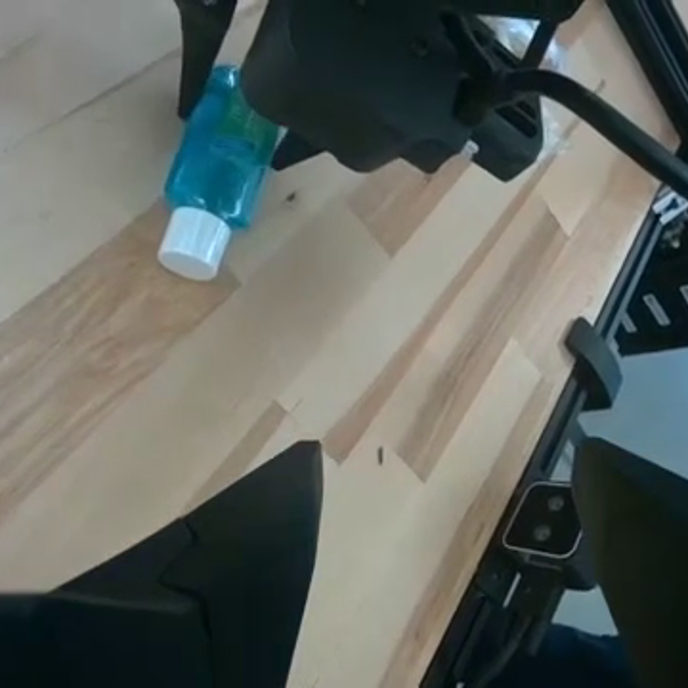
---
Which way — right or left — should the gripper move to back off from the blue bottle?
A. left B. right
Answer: B.
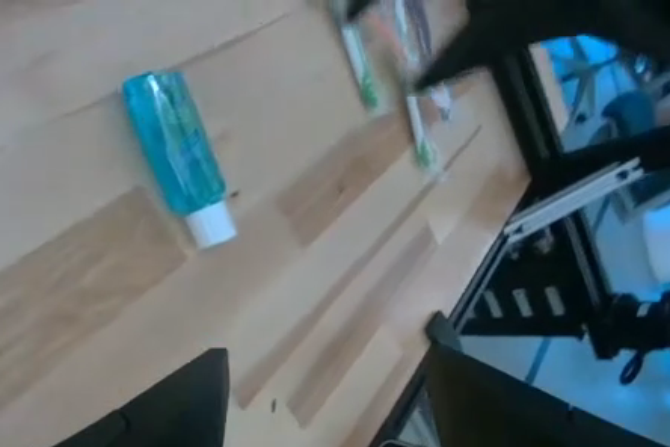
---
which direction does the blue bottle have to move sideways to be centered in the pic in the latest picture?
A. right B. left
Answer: A.
